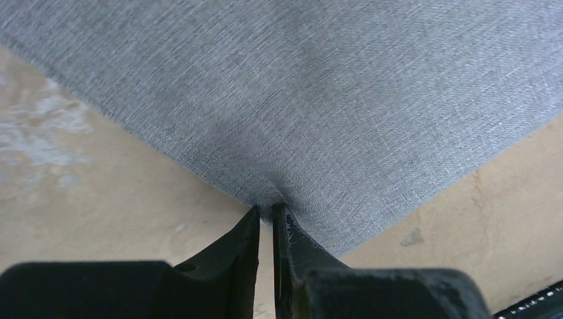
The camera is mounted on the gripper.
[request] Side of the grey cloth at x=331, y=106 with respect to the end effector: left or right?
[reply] Right, no doubt.
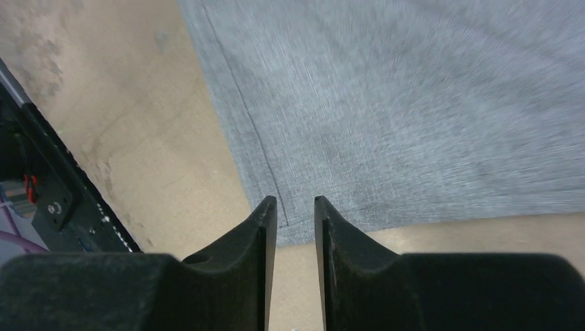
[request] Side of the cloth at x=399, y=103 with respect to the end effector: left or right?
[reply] Right, no doubt.
